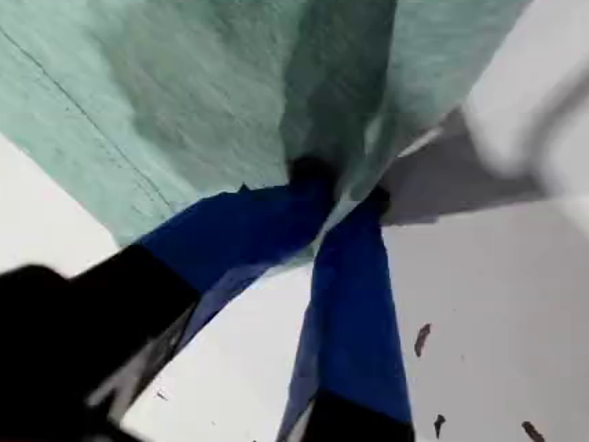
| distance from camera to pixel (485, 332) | 162 millimeters |
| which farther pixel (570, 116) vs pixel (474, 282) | pixel (474, 282) |
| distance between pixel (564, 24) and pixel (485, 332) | 79 millimeters |
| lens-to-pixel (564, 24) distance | 108 millimeters |
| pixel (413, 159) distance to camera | 135 millimeters |
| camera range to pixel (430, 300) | 162 millimeters |
